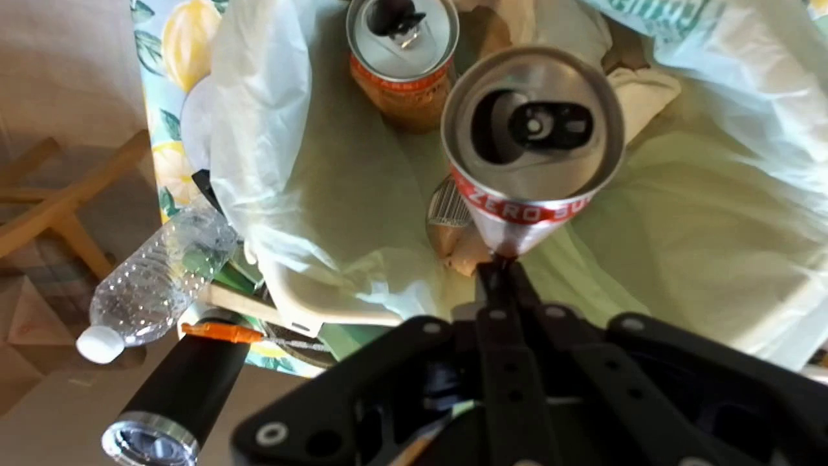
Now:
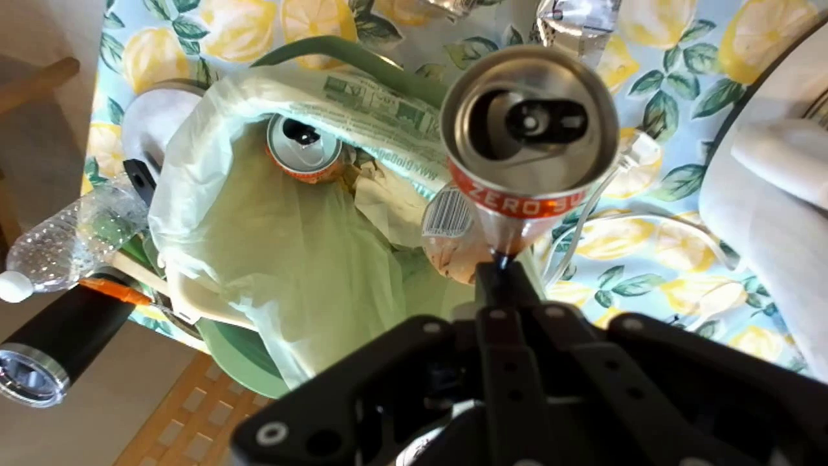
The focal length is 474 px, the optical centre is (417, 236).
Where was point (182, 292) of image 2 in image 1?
[288, 291]
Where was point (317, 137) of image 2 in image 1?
[420, 18]
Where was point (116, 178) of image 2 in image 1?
[192, 204]
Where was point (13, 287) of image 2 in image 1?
[100, 345]
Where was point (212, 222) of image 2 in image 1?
[306, 184]
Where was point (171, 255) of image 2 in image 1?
[259, 236]
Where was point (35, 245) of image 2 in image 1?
[119, 292]
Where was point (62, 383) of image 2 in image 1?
[190, 448]
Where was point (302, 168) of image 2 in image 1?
[409, 73]
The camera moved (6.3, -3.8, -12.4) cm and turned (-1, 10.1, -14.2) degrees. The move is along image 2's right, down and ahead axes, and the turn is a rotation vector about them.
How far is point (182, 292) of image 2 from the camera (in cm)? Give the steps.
In image 1: (288, 291)
Lens distortion: small
Without the rotation = (288, 291) rotated by (1, -10.1, 14.2) degrees = (184, 240)
Shift in y = 240 - 292 = -52 px
Pixels from centre = 240 - 236 = 4 px
Depth = (focal length * move down - pixels from centre * move ahead) / shift = (474 * (-3.8) - 4 * (-12.4)) / (-52) = (-1801.2 - (-49.6)) / (-52) = -1751.6 / (-52) = 33.7 cm
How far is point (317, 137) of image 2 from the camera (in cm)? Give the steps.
In image 1: (420, 18)
Lens distortion: small
Without the rotation = (420, 18) rotated by (1, -10.1, 14.2) degrees = (392, 4)
Shift in y = 4 - 137 = -133 px
Pixels from centre = 4 - 236 = -232 px
Depth = (focal length * move down - pixels from centre * move ahead) / shift = (474 * (-3.8) - (-232) * (-12.4)) / (-133) = (-1801.2 - 2876.8) / (-133) = -4678 / (-133) = 35.2 cm
